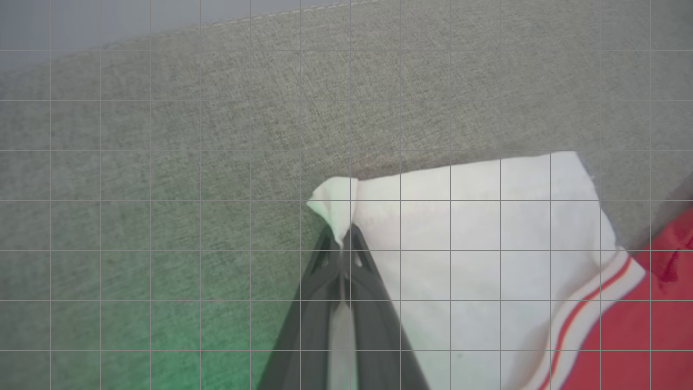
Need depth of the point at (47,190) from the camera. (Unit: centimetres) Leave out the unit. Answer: 9.0
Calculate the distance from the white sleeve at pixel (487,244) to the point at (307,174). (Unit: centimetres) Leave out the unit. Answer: 8.1
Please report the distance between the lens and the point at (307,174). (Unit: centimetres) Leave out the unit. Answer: 11.1
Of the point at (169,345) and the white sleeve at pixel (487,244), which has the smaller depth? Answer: point at (169,345)
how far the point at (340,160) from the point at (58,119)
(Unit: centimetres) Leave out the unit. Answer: 10.7
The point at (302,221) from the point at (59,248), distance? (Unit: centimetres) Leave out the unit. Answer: 8.4
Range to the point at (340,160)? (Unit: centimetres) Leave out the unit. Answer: 11.4
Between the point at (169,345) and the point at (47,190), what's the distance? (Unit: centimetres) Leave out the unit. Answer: 7.0
